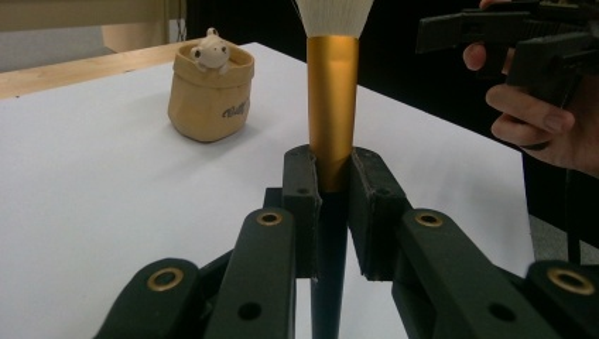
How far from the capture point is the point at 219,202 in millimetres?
254

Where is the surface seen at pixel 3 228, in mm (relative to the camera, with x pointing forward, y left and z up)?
(195, 189, -37)

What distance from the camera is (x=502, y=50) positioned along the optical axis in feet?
0.780

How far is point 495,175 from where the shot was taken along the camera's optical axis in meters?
0.384

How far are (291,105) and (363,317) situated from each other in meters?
0.290

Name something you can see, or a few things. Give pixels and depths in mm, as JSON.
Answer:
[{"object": "brush", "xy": [332, 120], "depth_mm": 84}, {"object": "cup", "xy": [211, 96], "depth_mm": 284}]

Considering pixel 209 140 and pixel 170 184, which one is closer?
pixel 170 184

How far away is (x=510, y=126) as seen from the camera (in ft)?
0.827

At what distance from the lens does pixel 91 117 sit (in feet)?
0.993

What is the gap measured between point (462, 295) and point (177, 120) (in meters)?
0.300

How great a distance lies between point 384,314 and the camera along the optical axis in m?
0.207

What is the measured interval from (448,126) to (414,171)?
16.3 centimetres

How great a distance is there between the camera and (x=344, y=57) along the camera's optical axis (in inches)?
3.14

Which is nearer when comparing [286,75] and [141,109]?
[141,109]

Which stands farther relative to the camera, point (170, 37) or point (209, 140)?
point (170, 37)

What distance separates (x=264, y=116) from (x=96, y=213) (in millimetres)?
216

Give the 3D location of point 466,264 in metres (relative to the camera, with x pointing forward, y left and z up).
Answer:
(0.056, -0.031, -0.018)

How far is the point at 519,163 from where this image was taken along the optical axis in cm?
42.4
